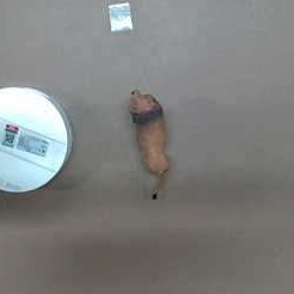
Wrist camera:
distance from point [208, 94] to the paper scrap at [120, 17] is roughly 13.3 centimeters
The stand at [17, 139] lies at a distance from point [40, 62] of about 9.2 centimeters.
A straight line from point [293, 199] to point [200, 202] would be 10.8 centimeters long.
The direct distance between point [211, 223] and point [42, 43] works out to 28.6 centimeters.
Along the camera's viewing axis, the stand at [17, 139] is 51.1 centimeters out.
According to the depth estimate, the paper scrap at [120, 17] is 52.2 centimeters from the camera.
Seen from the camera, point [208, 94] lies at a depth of 53.5 centimeters.
